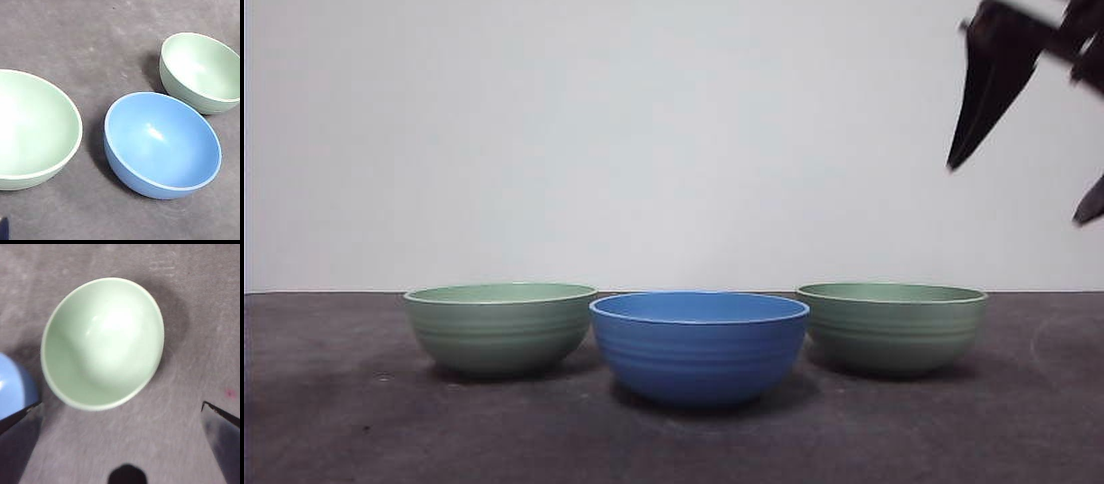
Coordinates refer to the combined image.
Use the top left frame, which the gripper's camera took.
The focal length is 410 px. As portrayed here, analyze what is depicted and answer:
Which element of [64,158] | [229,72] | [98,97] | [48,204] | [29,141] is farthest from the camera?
[229,72]

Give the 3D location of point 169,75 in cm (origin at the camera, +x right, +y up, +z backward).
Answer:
(6.7, 6.0, -54.9)

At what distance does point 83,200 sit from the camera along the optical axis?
1.417 feet

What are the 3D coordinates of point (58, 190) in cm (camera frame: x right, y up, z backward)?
(-6.5, -7.5, -43.1)

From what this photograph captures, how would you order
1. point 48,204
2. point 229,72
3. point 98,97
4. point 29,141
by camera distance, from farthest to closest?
point 229,72, point 98,97, point 29,141, point 48,204

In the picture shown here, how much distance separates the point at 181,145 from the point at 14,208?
0.689ft

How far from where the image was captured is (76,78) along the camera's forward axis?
55.5 cm

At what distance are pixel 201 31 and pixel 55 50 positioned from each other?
288 millimetres

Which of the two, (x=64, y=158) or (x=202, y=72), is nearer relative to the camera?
(x=64, y=158)

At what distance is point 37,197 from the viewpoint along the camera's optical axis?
419 mm

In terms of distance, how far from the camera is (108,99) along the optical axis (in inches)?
21.56

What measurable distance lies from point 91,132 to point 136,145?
0.189 ft

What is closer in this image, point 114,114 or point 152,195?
point 152,195

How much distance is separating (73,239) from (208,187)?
0.186 metres

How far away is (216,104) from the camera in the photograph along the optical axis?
1.781ft

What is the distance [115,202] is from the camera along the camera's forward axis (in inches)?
17.38

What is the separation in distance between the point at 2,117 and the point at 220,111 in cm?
28.8

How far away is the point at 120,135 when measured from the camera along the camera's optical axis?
0.478 meters

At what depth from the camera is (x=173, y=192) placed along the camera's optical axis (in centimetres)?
41.0

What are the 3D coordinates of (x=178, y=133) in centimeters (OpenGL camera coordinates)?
(7.2, -1.7, -50.5)

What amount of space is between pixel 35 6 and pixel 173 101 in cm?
27.0

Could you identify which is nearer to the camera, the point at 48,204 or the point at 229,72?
the point at 48,204

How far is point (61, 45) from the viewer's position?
0.591 meters
